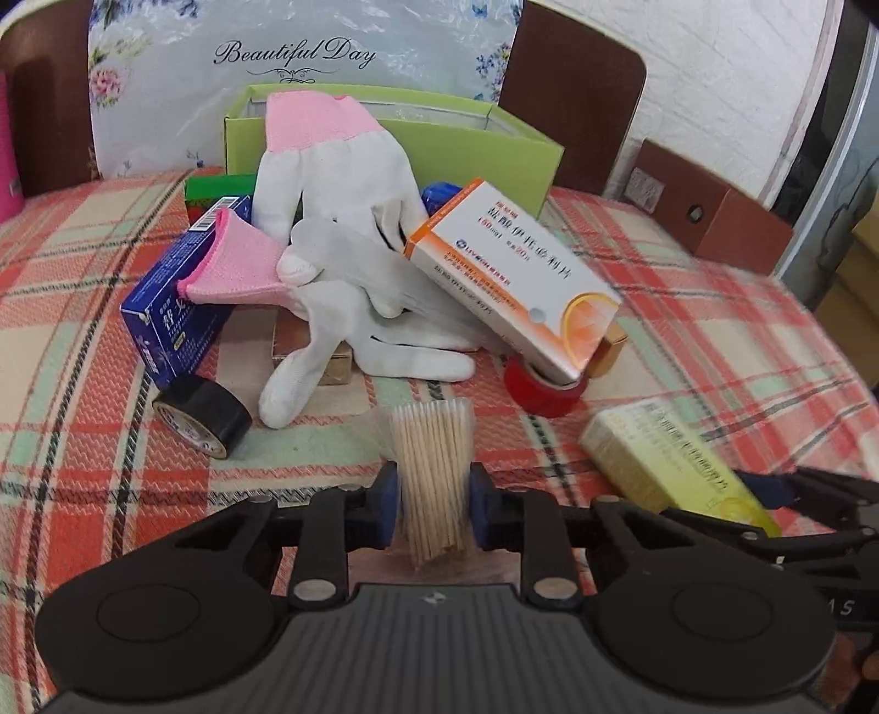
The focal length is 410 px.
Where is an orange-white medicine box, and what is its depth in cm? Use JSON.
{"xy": [510, 274], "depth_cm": 20.8}
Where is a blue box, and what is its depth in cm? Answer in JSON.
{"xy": [176, 307], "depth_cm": 15.8}
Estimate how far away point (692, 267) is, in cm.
43.2
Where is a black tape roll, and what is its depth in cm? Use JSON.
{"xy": [202, 414], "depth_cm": 14.3}
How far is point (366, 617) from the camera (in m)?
0.053
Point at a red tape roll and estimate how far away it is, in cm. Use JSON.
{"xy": [541, 387], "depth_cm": 20.8}
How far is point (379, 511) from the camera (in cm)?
10.0
